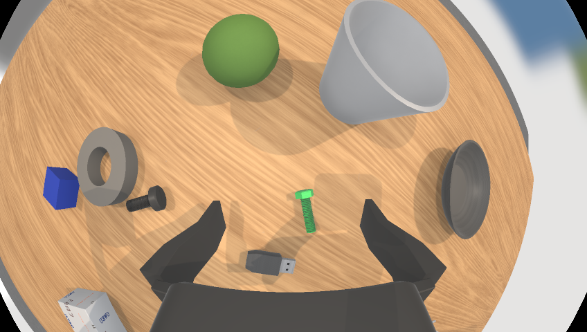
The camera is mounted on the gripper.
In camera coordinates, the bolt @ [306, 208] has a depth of 14.8cm.
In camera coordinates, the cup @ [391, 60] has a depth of 13.8cm.
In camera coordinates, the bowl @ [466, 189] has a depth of 19.8cm.
